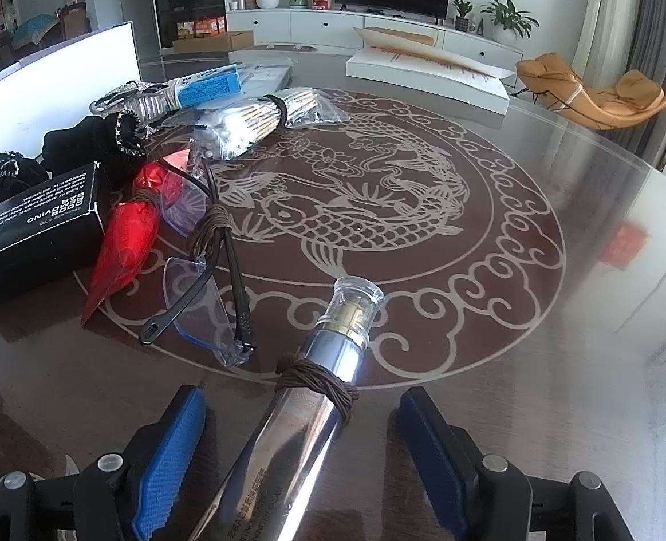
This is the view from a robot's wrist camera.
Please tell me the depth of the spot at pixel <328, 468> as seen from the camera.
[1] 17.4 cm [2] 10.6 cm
2
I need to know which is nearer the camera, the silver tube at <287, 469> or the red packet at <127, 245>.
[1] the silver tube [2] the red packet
1
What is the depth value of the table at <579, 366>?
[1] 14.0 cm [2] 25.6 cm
1
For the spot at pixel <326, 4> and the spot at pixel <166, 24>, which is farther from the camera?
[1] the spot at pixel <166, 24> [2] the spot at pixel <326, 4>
1
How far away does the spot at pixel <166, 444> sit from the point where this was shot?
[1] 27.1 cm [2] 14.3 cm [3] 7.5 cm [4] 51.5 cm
3
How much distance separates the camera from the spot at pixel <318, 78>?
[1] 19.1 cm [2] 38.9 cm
2
